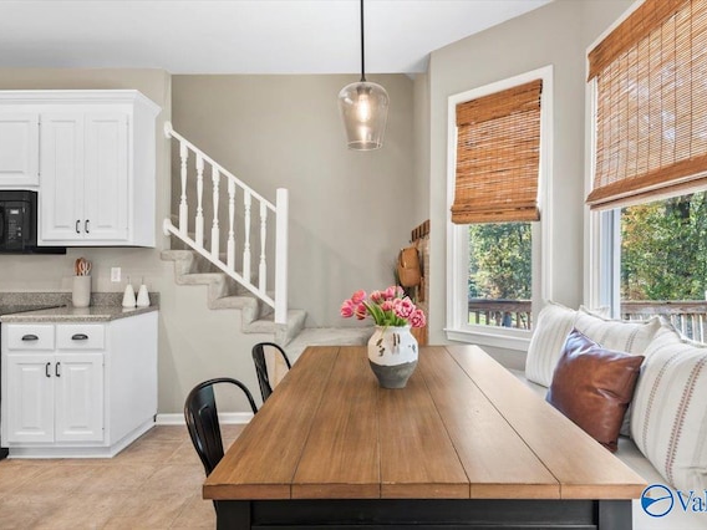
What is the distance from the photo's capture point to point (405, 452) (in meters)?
1.17

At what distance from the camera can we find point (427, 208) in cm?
385

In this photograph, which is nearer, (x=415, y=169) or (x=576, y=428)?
(x=576, y=428)

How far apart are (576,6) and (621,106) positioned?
0.88 meters

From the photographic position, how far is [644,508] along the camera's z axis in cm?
139

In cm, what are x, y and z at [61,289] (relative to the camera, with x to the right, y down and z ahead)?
(-229, 19, 383)

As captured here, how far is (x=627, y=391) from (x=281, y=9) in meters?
2.90

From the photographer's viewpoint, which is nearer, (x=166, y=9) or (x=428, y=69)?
(x=166, y=9)

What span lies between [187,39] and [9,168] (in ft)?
5.10

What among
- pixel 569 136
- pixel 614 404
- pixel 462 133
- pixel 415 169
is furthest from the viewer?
pixel 415 169

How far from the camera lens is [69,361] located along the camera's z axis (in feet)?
10.3

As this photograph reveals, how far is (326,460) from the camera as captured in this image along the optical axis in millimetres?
1125

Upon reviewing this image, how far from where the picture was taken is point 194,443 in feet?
4.41

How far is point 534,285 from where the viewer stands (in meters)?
3.11

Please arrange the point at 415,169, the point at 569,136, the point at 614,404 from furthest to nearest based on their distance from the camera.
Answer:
the point at 415,169 → the point at 569,136 → the point at 614,404

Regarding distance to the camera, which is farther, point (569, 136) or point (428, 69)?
point (428, 69)

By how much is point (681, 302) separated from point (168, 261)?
3425 millimetres

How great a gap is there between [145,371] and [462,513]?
3.13 m

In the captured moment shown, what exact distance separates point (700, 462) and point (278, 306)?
289 cm

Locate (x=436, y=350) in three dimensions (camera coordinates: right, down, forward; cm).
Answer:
(45, 46, 258)

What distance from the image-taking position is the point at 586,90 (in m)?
2.77

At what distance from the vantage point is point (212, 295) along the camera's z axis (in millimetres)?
3800

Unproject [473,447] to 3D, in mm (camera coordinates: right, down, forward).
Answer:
(306, 464, 1201)
